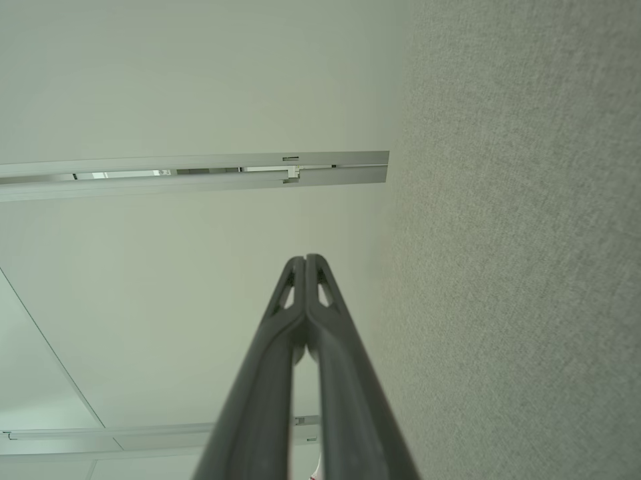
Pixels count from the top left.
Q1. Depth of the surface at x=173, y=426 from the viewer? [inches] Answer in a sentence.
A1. Judging by eye, the surface at x=173, y=426 is 47.1 in from the camera.

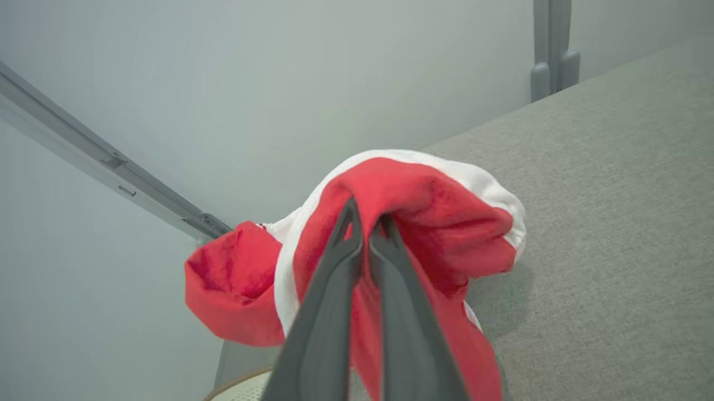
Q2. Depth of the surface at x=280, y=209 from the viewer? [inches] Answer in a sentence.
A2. Judging by eye, the surface at x=280, y=209 is 32.8 in from the camera.

